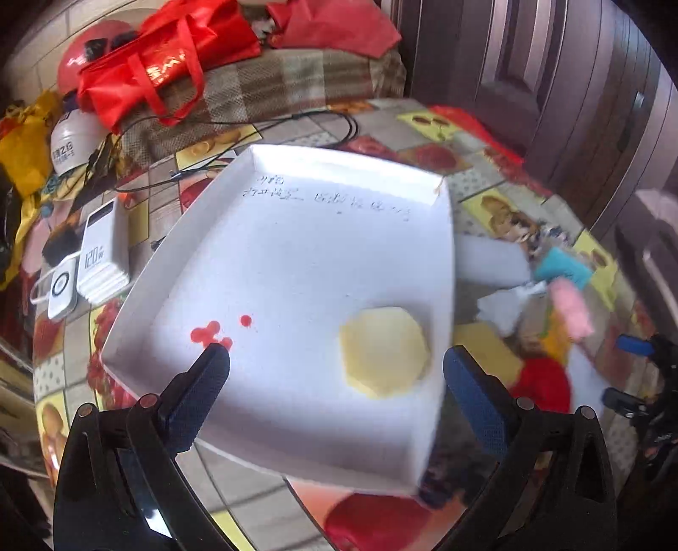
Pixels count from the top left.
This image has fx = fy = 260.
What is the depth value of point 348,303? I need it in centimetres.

It's 21.5 cm away.

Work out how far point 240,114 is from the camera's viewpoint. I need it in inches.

Depth: 18.8 in.

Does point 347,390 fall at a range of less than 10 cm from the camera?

no

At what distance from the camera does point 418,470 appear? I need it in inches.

Around 4.7 in.

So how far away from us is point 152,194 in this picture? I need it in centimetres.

I'd estimate 31.5 cm.

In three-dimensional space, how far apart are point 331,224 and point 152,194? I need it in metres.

Around 0.291 m, point to point.

